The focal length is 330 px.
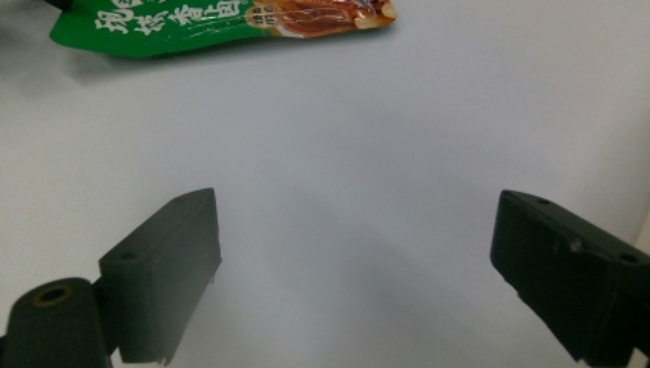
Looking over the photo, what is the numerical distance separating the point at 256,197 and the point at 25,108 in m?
0.167

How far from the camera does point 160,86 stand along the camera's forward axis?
212 mm

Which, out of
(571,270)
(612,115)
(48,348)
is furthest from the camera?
(612,115)

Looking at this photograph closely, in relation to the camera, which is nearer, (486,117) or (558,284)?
(558,284)

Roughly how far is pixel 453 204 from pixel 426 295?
47 millimetres

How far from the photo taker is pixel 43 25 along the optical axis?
0.820 ft

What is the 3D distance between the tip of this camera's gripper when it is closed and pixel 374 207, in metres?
0.056

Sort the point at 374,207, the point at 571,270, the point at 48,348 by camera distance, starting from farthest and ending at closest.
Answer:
the point at 374,207 > the point at 571,270 > the point at 48,348

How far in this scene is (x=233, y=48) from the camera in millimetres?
228

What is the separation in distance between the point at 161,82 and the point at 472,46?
20.6 cm

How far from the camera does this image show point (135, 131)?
0.195 metres

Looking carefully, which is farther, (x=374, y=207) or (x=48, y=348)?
(x=374, y=207)

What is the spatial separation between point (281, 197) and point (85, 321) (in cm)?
11.8

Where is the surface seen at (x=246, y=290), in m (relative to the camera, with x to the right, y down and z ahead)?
(-0.035, 0.048, 0.149)

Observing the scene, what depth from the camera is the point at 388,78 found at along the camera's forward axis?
0.208 metres

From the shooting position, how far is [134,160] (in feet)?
0.608

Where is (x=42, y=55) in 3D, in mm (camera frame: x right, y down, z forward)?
(-198, -90, 233)

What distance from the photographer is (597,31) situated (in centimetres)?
22.5

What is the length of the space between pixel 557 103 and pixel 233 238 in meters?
0.198

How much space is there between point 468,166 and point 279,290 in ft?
0.376

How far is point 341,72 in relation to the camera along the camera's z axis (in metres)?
0.213

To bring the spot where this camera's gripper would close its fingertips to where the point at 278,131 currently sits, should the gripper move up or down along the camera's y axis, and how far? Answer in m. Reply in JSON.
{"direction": "up", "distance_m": 0.037}

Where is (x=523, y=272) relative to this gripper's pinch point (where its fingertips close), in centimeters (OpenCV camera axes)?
(4.3, 1.7, -2.6)

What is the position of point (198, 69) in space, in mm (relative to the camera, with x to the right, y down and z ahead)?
(-83, -75, 219)

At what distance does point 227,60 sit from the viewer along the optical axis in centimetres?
22.2

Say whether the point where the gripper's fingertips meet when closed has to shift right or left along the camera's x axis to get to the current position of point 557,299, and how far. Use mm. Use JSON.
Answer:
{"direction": "right", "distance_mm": 44}

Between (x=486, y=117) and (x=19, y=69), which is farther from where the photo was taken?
(x=19, y=69)
